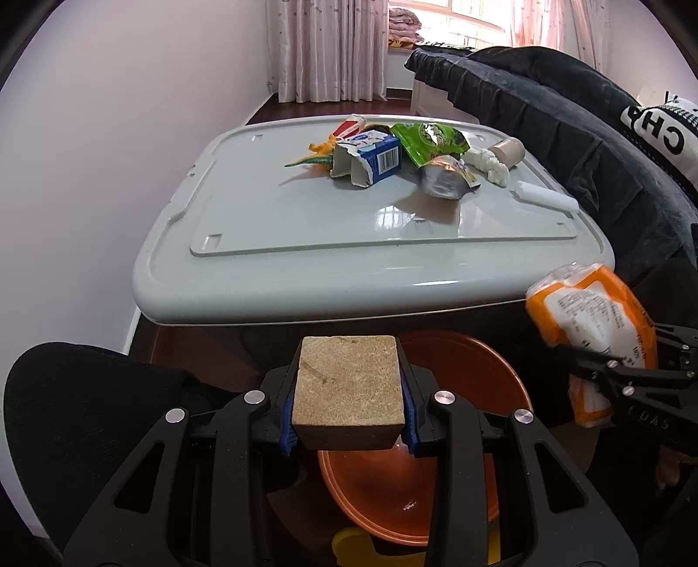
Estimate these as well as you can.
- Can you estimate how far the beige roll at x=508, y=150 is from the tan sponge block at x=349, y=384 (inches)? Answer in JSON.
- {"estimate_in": 17.2}
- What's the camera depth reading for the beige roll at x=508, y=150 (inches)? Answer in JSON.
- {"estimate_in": 13.4}
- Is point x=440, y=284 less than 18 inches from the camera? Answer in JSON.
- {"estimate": true}
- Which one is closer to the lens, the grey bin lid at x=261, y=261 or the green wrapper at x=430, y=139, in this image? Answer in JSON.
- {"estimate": "grey bin lid"}
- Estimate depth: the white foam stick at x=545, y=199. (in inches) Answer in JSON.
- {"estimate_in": 12.2}
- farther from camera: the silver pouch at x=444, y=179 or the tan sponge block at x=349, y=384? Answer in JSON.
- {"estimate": "silver pouch"}
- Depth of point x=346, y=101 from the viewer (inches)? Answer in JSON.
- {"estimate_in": 67.8}
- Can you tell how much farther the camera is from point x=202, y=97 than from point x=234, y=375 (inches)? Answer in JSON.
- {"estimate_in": 6.5}
